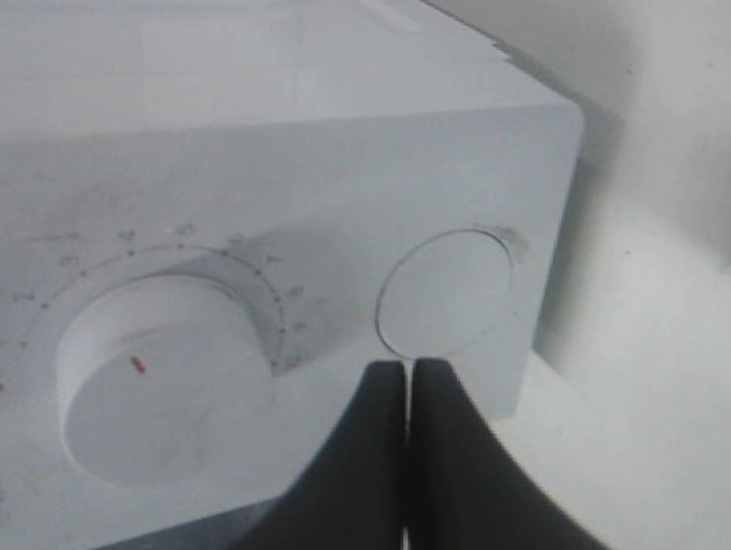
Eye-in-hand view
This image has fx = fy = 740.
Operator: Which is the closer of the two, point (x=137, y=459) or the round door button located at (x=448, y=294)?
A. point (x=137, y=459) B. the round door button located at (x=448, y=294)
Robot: A
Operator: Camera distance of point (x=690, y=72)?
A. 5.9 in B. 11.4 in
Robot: A
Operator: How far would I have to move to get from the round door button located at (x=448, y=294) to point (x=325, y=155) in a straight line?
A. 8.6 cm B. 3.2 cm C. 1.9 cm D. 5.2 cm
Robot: D
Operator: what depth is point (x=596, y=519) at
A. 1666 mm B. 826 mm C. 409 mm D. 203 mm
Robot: D
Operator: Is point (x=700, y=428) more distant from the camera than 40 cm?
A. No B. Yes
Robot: A
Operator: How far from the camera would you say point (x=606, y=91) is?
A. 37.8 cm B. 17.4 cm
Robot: B
